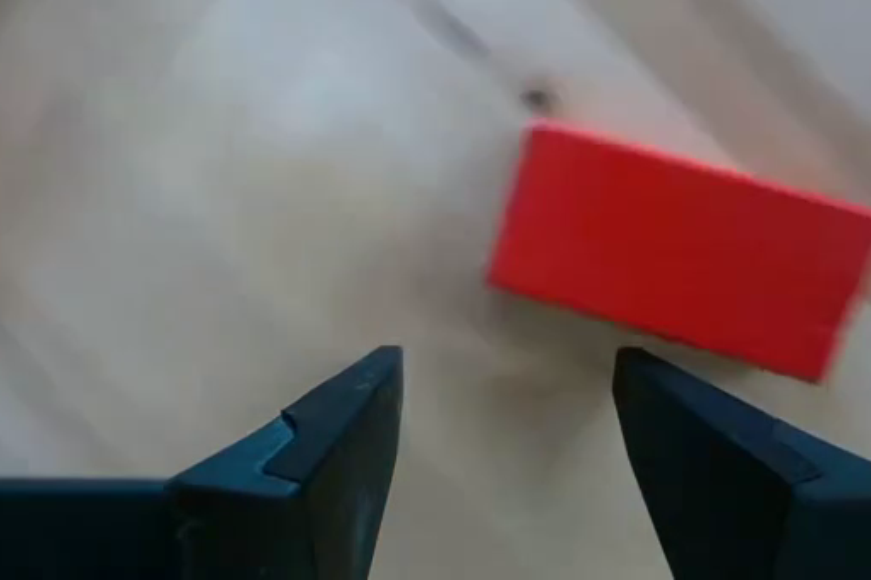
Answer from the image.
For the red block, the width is 0.029 meters.
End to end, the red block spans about 0.058 meters.
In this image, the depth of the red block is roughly 0.089 meters.
